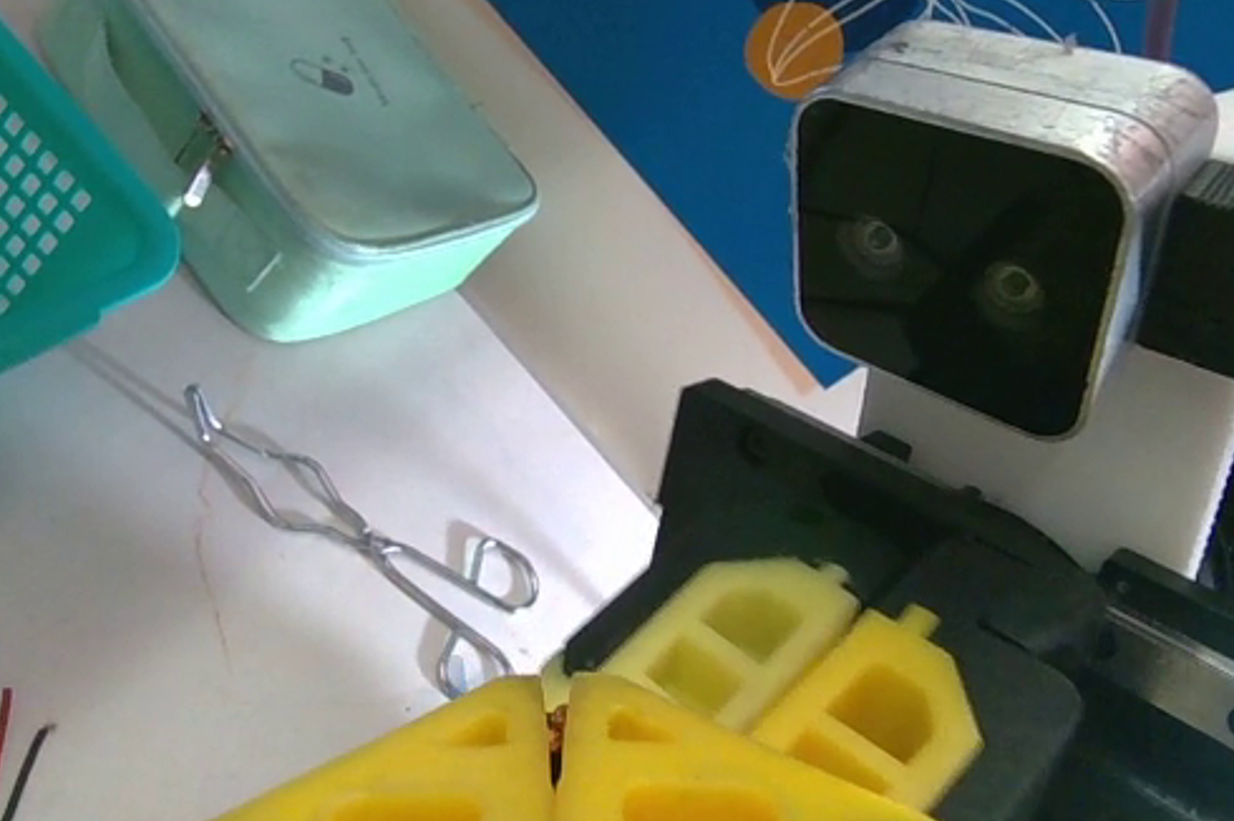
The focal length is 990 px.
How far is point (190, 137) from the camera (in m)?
0.500
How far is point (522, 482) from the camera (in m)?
0.626
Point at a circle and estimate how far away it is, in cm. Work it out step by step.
Pixel: (797, 39)
Endpoints: (759, 82), (829, 13)
Span in the image = √((829 − 759)² + (82 − 13)²) = 98 px
Real span ≈ 5.8 cm
Distance from the camera = focal length × real span / span in the image = 990 × 5.8 / 98 = 58.6 cm
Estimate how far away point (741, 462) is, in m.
0.161
